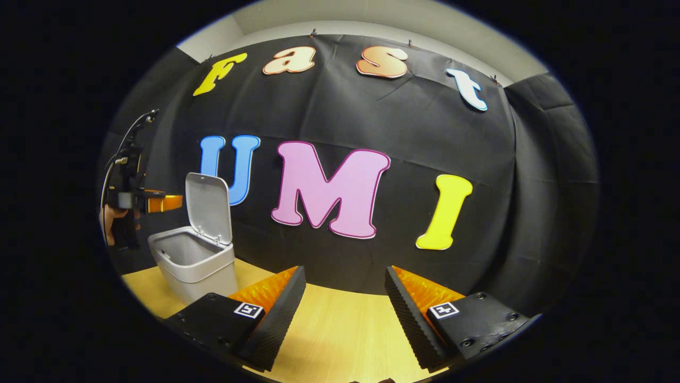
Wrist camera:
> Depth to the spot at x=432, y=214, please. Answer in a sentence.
The camera is 49.3 centimeters from the spot at x=432, y=214.
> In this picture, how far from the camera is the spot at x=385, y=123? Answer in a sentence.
The camera is 46.3 centimeters from the spot at x=385, y=123.
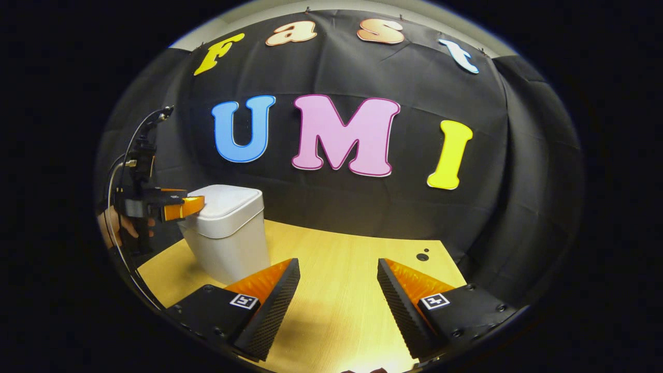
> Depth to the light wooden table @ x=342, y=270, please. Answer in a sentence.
The camera is 49.0 centimeters from the light wooden table @ x=342, y=270.
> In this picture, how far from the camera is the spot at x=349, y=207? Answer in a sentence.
The camera is 63.5 centimeters from the spot at x=349, y=207.
